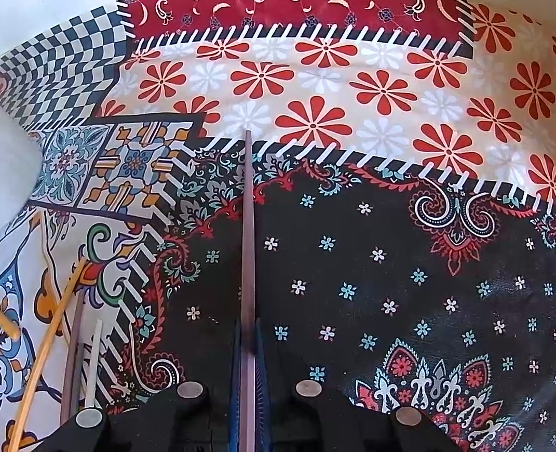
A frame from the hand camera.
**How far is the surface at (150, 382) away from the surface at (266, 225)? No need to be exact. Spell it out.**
Three inches

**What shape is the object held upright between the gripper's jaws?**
It is long, thin and straight, narrowing towards its far end.

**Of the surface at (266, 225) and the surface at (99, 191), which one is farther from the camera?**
The surface at (99, 191)

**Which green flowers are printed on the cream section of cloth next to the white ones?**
The flowers printed beside the white ones on the cream section are red, not green.

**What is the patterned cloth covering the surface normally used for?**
It is normally used to cover and decorate a surface such as a table.

